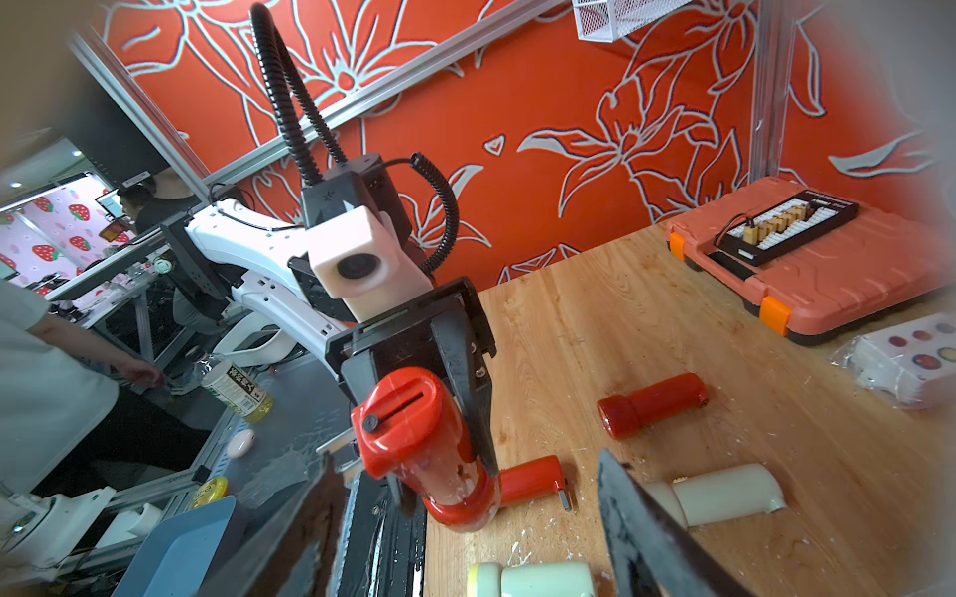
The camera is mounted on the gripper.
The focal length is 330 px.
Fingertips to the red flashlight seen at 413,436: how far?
About 3 cm
